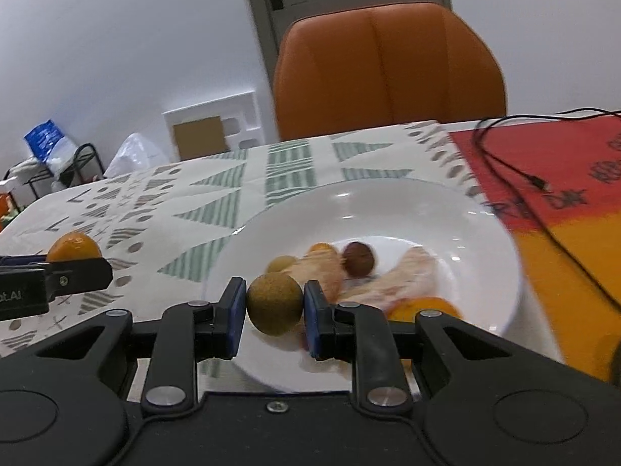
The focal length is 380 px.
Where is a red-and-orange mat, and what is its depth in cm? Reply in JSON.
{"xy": [590, 187], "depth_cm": 29.1}
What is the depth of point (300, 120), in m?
0.686
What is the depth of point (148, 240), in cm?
37.3
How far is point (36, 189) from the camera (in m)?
2.030
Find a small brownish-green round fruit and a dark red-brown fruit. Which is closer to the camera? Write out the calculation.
Small brownish-green round fruit: at (275, 303), depth ≈ 12.2 cm
Dark red-brown fruit: at (359, 259), depth ≈ 25.7 cm
Depths: 12.2 < 25.7
Answer: small brownish-green round fruit
